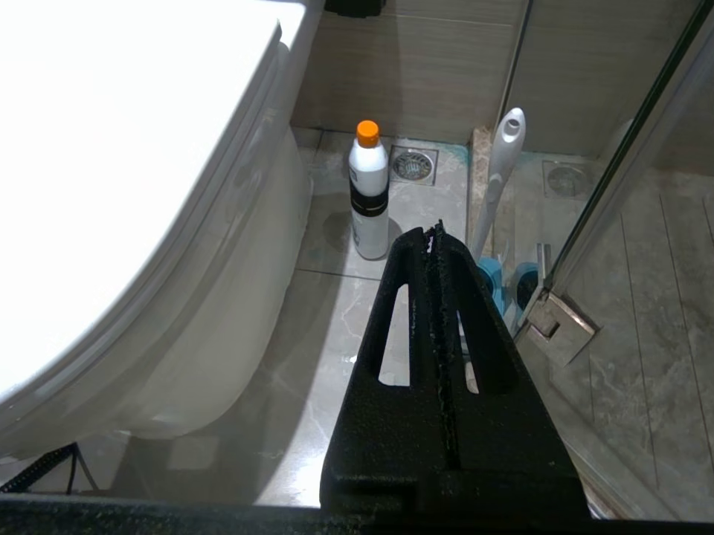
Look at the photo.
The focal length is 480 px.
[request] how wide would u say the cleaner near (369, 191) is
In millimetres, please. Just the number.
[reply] 62
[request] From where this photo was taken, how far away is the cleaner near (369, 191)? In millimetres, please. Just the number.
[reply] 743
